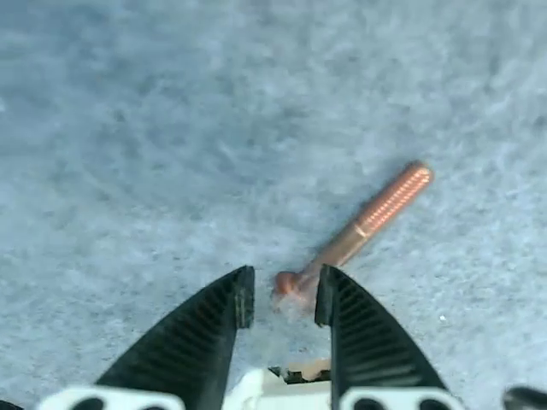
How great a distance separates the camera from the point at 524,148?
0.122 metres

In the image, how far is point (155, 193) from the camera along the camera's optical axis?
0.131 metres

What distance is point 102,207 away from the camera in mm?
133

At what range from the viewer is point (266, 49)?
0.105 meters

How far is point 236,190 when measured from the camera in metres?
0.130

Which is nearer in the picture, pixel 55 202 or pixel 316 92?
pixel 316 92

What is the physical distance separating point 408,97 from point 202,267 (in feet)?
0.316

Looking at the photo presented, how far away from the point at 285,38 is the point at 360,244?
75 millimetres

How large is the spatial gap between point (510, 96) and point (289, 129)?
65 mm

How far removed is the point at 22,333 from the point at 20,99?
11.5 cm

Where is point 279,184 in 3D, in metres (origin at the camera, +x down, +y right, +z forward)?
(-0.007, -0.002, 0.129)

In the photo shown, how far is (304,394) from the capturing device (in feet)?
0.623

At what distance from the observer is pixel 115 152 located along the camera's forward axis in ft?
0.400

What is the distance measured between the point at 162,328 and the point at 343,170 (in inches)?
2.82

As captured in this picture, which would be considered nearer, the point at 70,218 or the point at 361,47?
the point at 361,47

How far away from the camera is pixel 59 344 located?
17.8 centimetres

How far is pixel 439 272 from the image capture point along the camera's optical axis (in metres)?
0.153

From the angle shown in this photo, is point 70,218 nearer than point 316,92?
No

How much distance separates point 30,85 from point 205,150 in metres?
0.052

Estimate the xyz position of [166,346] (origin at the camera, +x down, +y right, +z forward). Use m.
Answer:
(0.032, -0.027, 0.089)

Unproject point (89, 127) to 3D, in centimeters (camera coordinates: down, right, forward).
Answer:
(-2.4, -5.9, 11.7)
